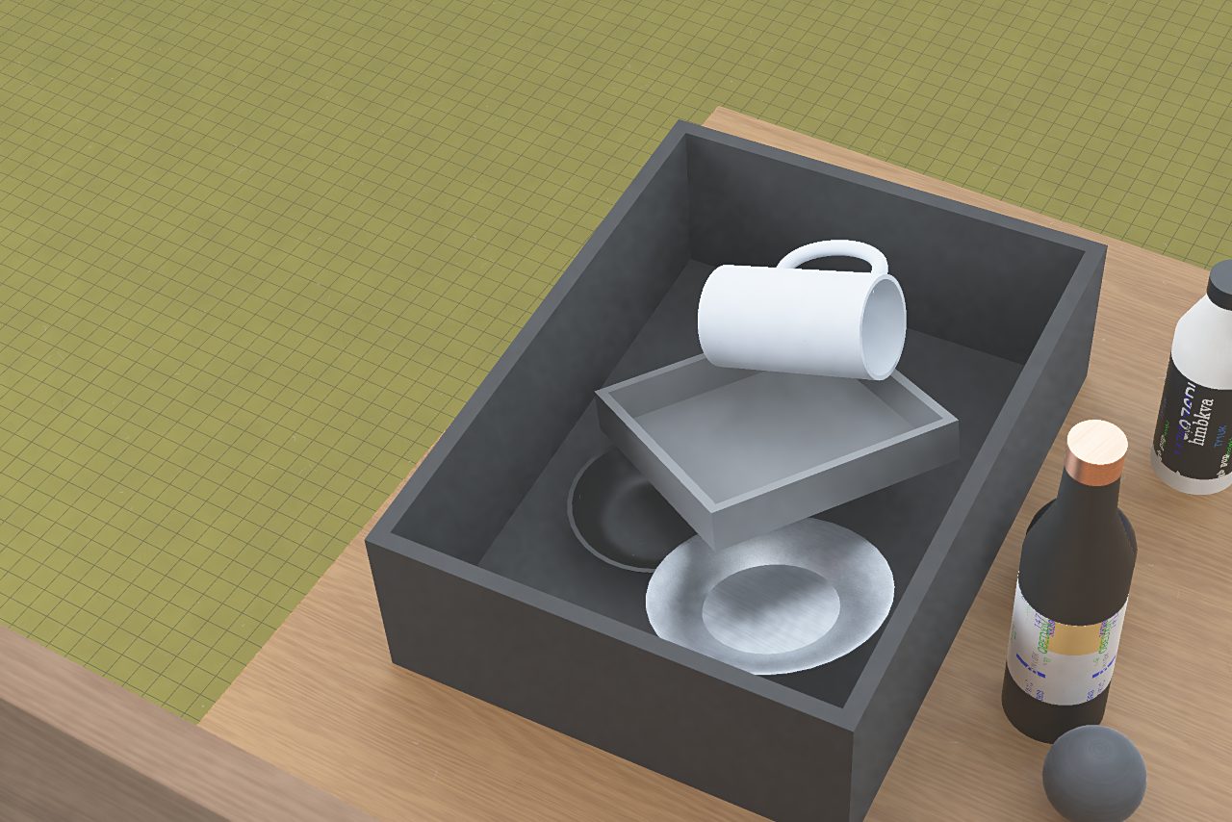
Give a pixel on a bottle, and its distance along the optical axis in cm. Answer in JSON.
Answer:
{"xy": [1071, 594], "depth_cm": 112.7}

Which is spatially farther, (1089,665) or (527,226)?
(527,226)

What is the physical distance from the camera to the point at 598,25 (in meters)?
2.676

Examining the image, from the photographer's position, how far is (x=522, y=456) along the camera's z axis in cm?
134.7

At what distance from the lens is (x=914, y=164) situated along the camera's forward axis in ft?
8.101

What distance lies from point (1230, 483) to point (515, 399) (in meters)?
0.456

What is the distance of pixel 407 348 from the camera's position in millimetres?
2313

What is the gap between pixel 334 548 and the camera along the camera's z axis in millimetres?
2132

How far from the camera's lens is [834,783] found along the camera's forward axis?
1146 mm

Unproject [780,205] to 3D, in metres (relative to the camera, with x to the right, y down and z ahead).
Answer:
(0.110, -0.138, 1.431)

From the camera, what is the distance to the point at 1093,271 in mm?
1316

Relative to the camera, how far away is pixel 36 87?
2655 mm

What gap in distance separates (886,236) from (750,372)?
127 millimetres

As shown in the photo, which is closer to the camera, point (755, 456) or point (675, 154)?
point (755, 456)

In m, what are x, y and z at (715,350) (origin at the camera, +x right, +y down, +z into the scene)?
(0.063, -0.038, 1.350)

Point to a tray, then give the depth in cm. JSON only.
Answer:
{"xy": [770, 441], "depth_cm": 134.4}

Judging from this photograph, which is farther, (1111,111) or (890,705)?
(1111,111)

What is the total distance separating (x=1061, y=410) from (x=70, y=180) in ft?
4.975

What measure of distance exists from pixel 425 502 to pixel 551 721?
14.8 cm
